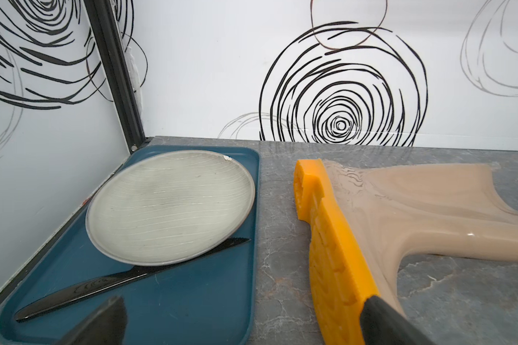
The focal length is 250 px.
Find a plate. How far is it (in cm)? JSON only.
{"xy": [169, 204], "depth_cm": 30.8}
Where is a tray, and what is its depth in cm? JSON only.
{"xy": [200, 303], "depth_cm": 22.4}
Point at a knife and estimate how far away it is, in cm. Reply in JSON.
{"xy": [86, 289], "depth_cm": 23.0}
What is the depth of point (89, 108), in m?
0.420
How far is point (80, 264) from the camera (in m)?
0.253
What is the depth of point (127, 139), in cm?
50.8
